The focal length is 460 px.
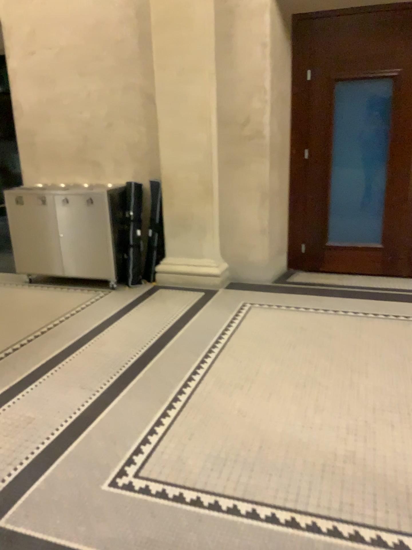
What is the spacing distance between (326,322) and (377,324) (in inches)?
15.6

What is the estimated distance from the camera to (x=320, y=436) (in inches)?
90.9

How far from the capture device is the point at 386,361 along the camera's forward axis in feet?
10.00

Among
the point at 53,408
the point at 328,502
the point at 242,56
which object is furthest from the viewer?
the point at 242,56

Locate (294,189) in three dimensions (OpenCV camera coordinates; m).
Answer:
(0.95, -0.85, 4.91)

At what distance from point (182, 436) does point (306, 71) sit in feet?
12.4

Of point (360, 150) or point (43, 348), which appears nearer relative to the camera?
point (43, 348)

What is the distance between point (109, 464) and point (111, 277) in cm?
280

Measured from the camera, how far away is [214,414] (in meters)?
2.52

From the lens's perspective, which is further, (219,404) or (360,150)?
(360,150)

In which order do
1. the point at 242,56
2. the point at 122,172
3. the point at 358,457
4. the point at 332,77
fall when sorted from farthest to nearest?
the point at 122,172 → the point at 332,77 → the point at 242,56 → the point at 358,457

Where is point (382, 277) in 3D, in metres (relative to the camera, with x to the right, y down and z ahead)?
(1.83, 0.08, 4.75)

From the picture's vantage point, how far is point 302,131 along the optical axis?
4723mm

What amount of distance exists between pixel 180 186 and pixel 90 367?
84.3 inches

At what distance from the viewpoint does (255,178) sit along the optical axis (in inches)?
178

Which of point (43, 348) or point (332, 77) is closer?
point (43, 348)

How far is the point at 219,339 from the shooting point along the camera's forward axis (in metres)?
3.48

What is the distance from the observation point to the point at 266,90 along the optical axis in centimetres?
434

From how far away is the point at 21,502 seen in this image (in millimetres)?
1939

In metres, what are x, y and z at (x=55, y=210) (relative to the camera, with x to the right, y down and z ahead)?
(-1.50, -0.59, 4.62)

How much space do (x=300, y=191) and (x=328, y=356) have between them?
2.26m

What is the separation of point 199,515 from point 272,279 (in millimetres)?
3173

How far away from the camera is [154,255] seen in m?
4.91
